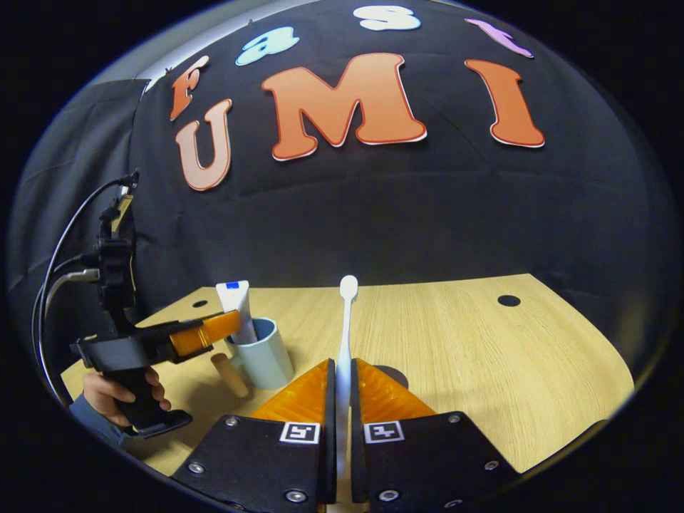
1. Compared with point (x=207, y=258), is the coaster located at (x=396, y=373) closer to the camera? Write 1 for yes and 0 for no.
1
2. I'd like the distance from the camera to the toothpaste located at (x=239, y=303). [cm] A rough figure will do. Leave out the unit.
24
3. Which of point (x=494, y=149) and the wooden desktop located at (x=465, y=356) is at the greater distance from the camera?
point (x=494, y=149)
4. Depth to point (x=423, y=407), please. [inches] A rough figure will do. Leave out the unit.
3
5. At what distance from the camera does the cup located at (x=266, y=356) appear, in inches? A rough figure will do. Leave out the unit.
10
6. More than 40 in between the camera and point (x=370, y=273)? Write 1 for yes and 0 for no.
0
